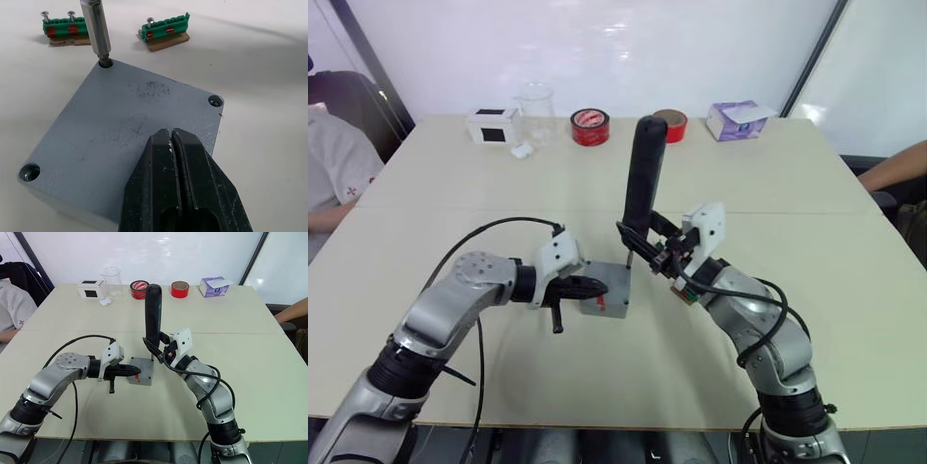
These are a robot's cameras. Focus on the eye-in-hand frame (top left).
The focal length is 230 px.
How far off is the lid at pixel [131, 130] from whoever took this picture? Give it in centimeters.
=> 10.6 cm
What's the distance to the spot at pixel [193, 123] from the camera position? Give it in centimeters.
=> 11.2 cm
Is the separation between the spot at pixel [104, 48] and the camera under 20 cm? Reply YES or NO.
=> YES
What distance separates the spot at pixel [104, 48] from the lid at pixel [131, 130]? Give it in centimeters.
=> 5.0 cm
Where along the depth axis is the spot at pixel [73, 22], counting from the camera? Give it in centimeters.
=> 19.9 cm
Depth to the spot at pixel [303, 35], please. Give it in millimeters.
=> 258 mm
